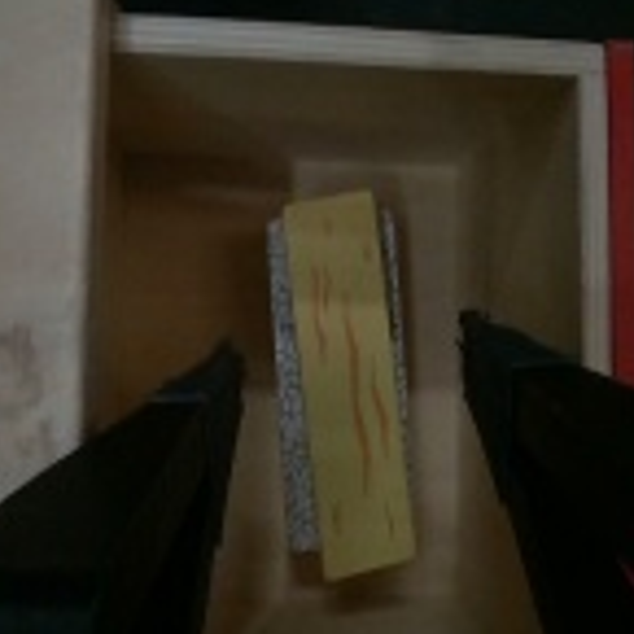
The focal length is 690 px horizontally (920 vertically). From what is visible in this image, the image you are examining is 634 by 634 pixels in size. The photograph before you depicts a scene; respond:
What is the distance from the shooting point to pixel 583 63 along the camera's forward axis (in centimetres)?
12.7

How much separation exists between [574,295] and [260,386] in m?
0.103

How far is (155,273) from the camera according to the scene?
0.208 meters

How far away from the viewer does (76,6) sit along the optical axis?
0.114 m

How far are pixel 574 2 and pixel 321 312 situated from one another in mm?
128

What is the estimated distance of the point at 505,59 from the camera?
0.125 m

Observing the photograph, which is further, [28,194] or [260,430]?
[260,430]

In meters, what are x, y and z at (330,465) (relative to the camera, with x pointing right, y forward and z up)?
(0.003, 0.179, -0.028)

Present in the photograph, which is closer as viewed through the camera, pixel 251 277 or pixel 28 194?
pixel 28 194

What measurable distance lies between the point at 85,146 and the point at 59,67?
1.1 cm

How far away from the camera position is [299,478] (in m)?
0.183

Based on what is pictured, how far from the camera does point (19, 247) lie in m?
0.113

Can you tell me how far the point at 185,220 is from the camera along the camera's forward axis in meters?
0.208

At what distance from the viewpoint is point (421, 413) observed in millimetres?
211

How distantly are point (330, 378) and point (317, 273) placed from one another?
21 mm

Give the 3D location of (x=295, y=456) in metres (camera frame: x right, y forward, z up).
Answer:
(-0.006, 0.183, -0.027)

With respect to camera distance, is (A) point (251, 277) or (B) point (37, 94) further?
(A) point (251, 277)

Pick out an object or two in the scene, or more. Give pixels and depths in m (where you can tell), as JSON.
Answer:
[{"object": "shallow wooden box", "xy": [194, 172]}, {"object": "egg sushi", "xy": [347, 382], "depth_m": 0.178}]
